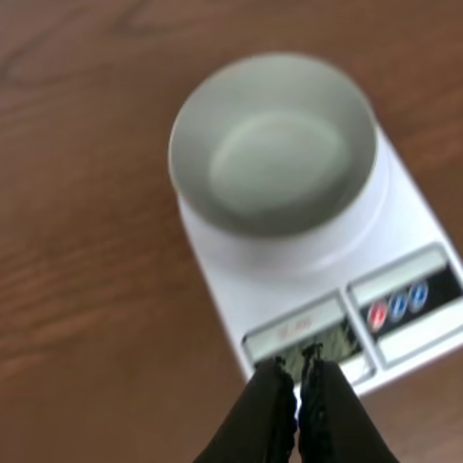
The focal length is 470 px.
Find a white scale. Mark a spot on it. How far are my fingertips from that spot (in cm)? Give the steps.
Where the fingertips would meet: pixel (296, 389), depth ≈ 9.5 cm
White scale: pixel (362, 282), depth ≈ 29.5 cm
Forward = object depth - fingertip depth = 29.5 - 9.5 = 20.0 cm
Right of the fingertips ≈ 4.0 cm
Down from the fingertips ≈ 0.2 cm
Distance = √(forward² + right² + down²) = √(20.0² + 4.0² + 0.2²) = 20.4 cm
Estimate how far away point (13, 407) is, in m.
0.306
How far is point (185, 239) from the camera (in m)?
0.337
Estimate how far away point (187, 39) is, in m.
0.399
